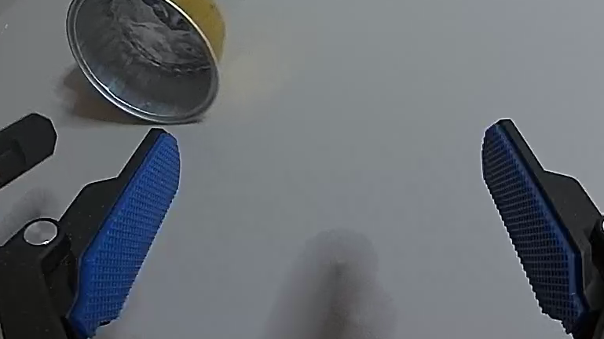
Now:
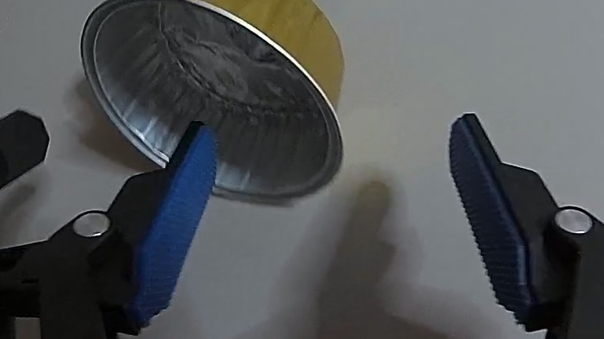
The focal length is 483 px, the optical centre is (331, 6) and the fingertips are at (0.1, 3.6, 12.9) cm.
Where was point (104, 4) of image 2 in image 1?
out of view
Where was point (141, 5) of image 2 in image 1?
[99, 0]
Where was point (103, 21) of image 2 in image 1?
[77, 9]
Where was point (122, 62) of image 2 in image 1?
[92, 43]
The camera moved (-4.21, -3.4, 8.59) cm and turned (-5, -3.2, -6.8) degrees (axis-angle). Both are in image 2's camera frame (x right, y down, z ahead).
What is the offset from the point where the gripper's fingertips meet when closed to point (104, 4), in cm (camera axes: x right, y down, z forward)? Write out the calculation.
Match in image 1: out of view, so can't triangulate
Depth by eye: about 11.4 cm
Right of the camera: about -5.8 cm
Down from the camera: about -0.1 cm
Offset = (right, down, depth) - fingertips = (-5.8, -0.1, 11.4) - (0.1, 3.6, 12.9) = (-5.9, -3.7, -1.5) cm
Between the fingers? no
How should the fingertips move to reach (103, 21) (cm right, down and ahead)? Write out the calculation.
Match in image 1: (77, 9)
Lens distortion: significant, but it mostly cancels in the depth
Corrected for the turn = (77, 9) rotated by (5, 3.2, 6.8) degrees = (113, -61)
Disparity in y = -61 - 21 = -82 px
Pixels from centre = -61 - 6 = -67 px
Depth = (focal length * move down - pixels from centre * move ahead) / disparity = (483 * (-3.4) - (-67) * 8.59) / (-82) = (-1642.2 - (-575.53)) / (-82) = -1066.67 / (-82) = 13.0 cm
Right of the camera: about -6.7 cm
Down from the camera: about 0.4 cm
Offset = (right, down, depth) - fingertips = (-6.7, 0.4, 13.0) - (0.1, 3.6, 12.9) = (-6.8, -3.2, 0.1) cm
Between the fingers? no
